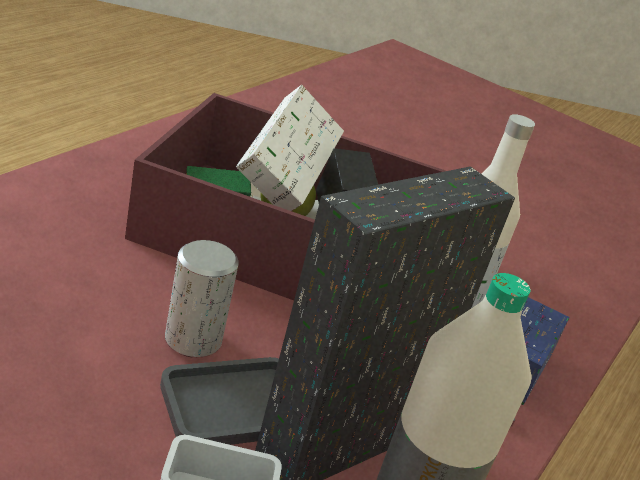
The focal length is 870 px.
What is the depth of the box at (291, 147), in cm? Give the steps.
Physical span ≈ 9.3 cm
Opposite edges: (264, 128), (321, 168)
Apparent span = √((321 − 264)² + (168 − 128)²) = 70 px
Distance = focal length × physical span ÷ apparent span = 870 × 9.3 ÷ 70 = 115.6 cm
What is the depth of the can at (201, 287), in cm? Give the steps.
Physical span ≈ 13.3 cm
Opposite edges: (188, 356), (211, 241)
Apparent span = √((211 − 188)² + (356 − 241)²) = 117 px
Distance = focal length × physical span ÷ apparent span = 870 × 13.3 ÷ 117 = 98.9 cm
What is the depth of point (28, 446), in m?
0.83
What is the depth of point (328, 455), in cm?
85.2
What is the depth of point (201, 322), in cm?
95.1
